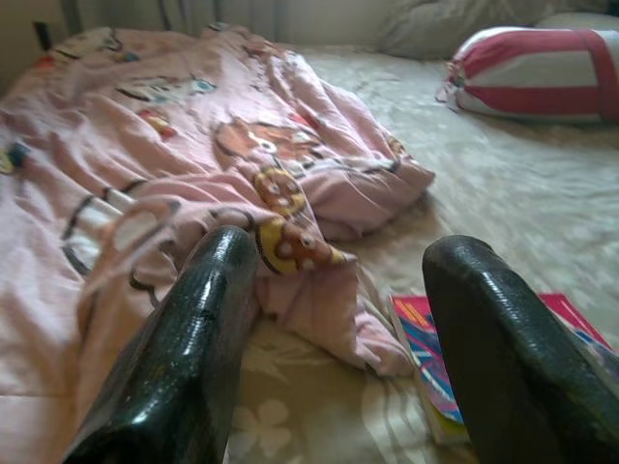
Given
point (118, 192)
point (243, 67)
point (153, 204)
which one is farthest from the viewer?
point (243, 67)

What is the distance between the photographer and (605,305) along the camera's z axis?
0.402m

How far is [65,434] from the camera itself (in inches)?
9.50

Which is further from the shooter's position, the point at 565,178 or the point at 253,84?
the point at 253,84

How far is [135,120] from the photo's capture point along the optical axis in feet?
1.958

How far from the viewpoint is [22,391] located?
26.0 centimetres

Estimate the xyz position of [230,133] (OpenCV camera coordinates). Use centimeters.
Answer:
(-13.2, -15.4, 62.0)

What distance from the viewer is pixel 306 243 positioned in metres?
0.295

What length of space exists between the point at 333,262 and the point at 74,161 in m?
0.378

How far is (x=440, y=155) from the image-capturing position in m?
0.680

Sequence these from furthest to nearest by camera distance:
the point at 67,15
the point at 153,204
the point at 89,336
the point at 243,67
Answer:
1. the point at 67,15
2. the point at 243,67
3. the point at 153,204
4. the point at 89,336

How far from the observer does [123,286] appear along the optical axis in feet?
0.768

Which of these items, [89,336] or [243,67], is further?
[243,67]

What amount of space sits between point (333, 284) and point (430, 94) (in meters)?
0.807

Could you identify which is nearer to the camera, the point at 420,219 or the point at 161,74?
the point at 420,219

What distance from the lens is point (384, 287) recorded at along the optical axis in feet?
1.266

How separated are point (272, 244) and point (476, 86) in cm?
74.3

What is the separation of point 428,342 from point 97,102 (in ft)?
2.097

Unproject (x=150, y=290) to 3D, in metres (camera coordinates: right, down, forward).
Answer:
(-0.099, 0.037, 0.235)

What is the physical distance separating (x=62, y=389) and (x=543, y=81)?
93.6cm

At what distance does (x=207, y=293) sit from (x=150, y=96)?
2.494ft

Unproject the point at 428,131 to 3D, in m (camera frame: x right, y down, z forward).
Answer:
(0.231, -0.195, 0.767)

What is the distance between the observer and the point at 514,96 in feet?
2.666
